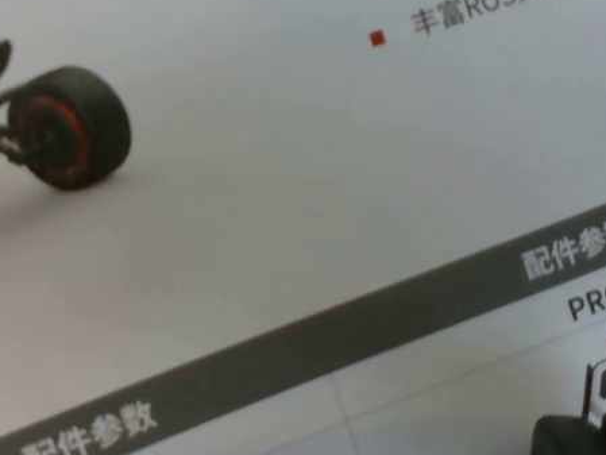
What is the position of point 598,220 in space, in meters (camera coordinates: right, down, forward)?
(0.042, -0.001, 0.117)

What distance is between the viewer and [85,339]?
10.3 centimetres

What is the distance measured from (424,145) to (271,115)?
2.1 cm

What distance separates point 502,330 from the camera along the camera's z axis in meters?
0.114

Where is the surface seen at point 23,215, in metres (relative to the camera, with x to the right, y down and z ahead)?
(-0.036, -0.002, 0.104)

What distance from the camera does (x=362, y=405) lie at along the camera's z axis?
109 millimetres

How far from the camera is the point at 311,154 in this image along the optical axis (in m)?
0.111

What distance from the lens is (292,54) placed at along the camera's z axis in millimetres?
112

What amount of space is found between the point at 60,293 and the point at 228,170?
27 mm

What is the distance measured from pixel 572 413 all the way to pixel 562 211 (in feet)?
0.094

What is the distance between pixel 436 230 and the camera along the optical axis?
11.3 centimetres

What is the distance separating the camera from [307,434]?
107 mm

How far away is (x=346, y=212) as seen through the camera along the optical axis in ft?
0.363

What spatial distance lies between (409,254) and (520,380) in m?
0.024

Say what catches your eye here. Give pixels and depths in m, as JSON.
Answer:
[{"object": "dark header bar", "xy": [254, 370], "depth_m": 0.107}]
